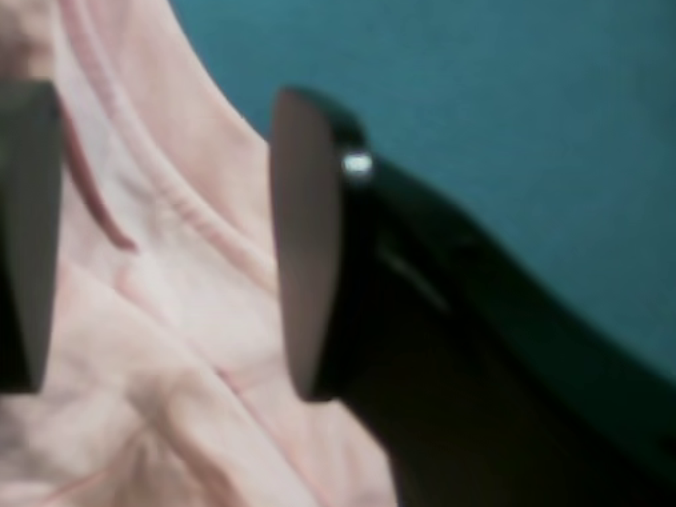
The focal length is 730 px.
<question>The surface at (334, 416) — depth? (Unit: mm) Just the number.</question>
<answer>177</answer>
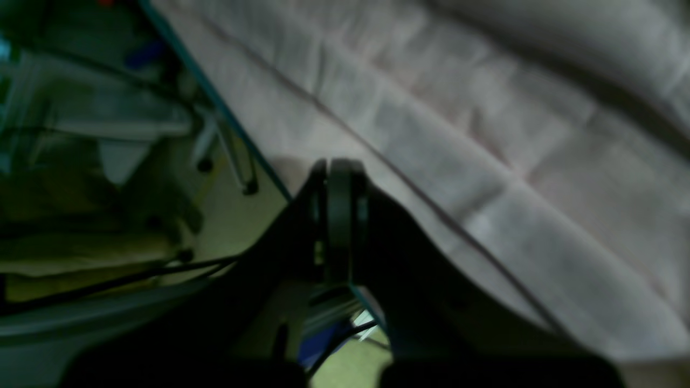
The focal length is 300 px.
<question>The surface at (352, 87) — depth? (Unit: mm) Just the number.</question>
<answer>194</answer>
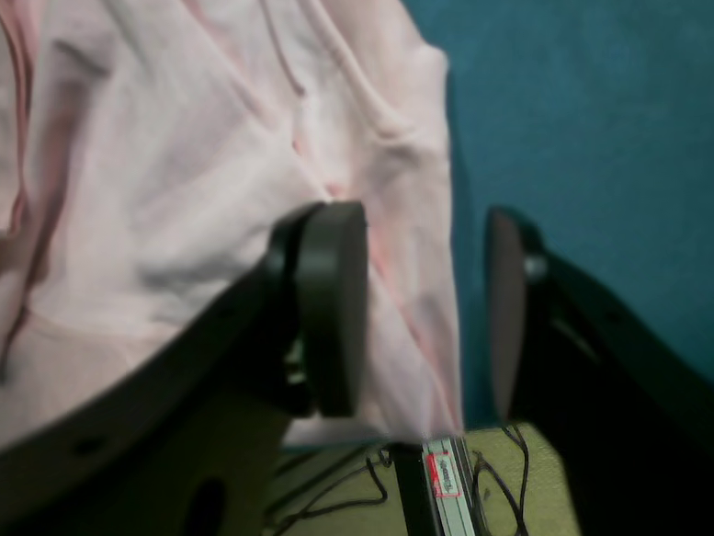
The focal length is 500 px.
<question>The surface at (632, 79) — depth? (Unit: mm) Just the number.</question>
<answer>123</answer>
